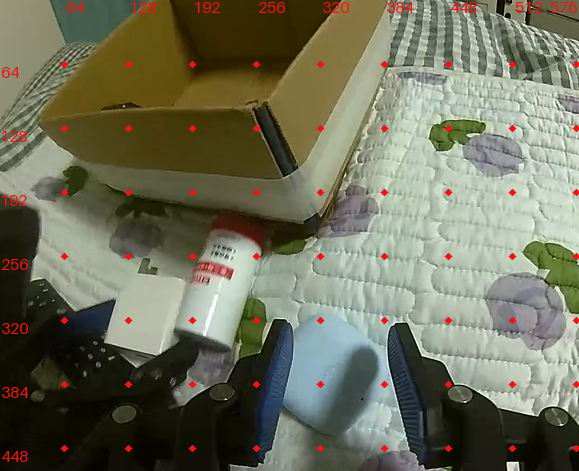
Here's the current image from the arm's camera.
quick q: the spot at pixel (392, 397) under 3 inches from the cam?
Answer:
Nope
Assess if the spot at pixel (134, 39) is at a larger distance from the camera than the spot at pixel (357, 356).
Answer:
Yep
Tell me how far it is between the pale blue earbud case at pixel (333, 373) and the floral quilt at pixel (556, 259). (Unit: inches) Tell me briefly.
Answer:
Close to 5.4 inches.
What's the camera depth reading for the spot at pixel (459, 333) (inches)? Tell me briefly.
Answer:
Around 5.4 inches.
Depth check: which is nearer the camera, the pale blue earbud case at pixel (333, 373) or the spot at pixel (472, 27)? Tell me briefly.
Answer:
The pale blue earbud case at pixel (333, 373), by the look of it.
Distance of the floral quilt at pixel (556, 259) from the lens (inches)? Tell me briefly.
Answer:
That's 5.5 inches.
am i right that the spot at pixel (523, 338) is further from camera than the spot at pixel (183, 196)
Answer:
Nope
